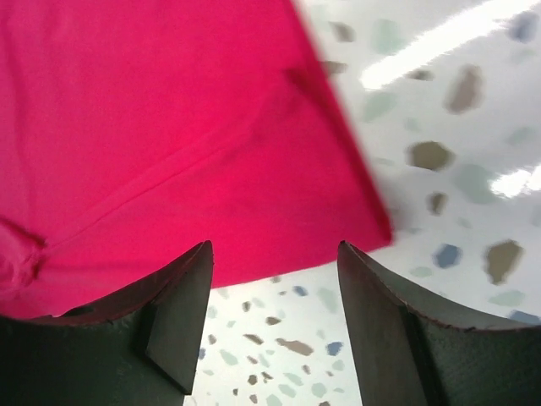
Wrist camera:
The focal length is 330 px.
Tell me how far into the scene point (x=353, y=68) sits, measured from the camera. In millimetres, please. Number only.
183

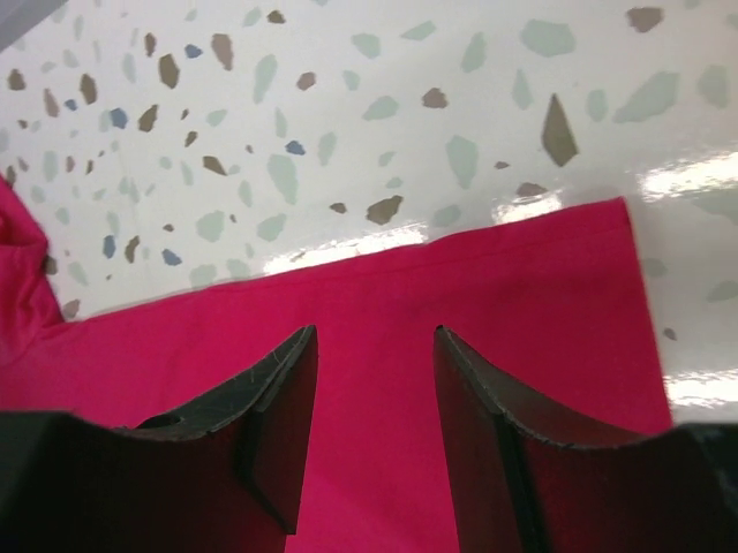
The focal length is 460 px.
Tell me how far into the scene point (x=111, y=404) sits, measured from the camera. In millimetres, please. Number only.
310

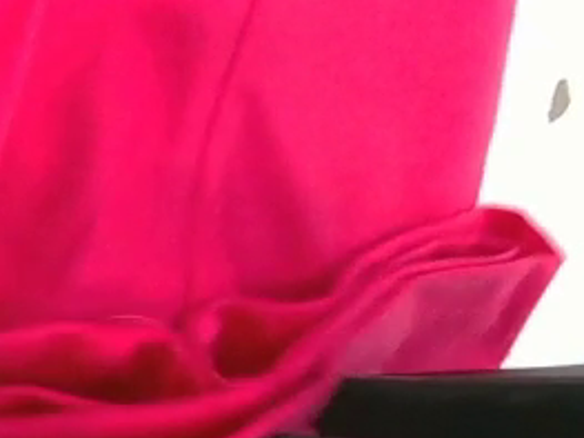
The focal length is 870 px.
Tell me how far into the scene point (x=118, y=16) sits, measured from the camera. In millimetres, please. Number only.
145

